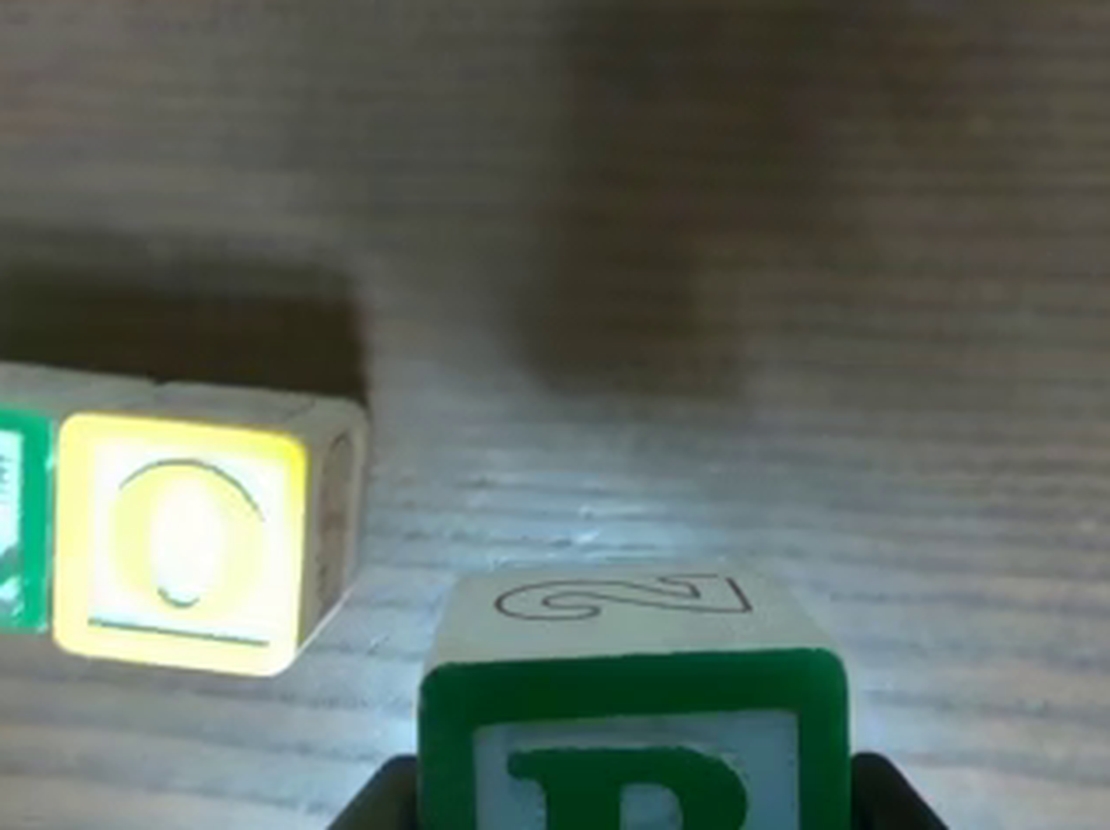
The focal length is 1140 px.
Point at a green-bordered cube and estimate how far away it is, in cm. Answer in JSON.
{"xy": [632, 691], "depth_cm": 7.7}
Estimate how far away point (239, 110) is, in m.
0.155
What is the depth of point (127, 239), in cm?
15.8
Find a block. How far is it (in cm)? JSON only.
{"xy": [211, 481], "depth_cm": 13.2}
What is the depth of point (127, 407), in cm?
13.7
